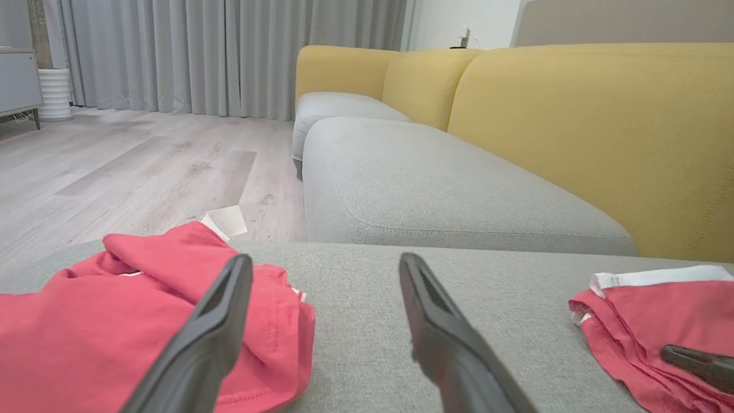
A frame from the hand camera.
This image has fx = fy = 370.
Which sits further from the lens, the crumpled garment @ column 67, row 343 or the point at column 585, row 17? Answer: The point at column 585, row 17 sits farther back.
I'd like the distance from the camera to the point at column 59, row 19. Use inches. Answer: About 115.1 in.
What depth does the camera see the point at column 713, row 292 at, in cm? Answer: 29.4 cm.
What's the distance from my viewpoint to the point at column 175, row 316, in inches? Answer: 7.1 in, roughly.
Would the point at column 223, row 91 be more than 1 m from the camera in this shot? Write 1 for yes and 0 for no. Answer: 1
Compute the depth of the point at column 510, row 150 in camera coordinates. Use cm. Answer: Around 121.0 cm.
